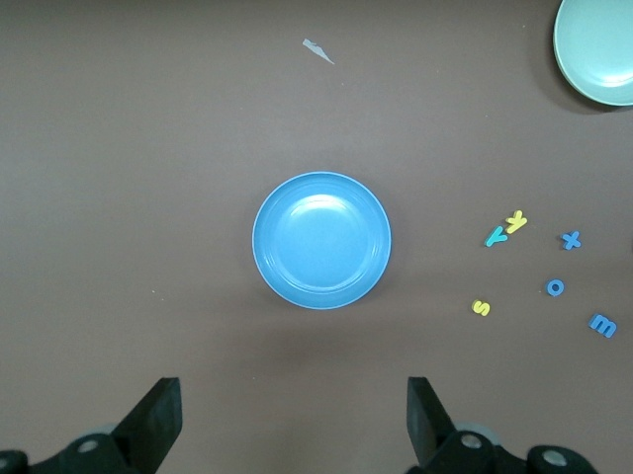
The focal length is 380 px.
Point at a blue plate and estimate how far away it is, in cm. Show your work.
Position in the image: (321, 232)
Edges: (252, 240), (390, 240)
Size in pixels = 390 - 252 = 138 px
True size ≈ 19.7 cm
Distance from the camera = focal length · true size / size in pixels = 380 · 19.7 / 138 = 54.2 cm
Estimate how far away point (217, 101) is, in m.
0.553
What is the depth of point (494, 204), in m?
0.565
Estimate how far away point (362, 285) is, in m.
0.558
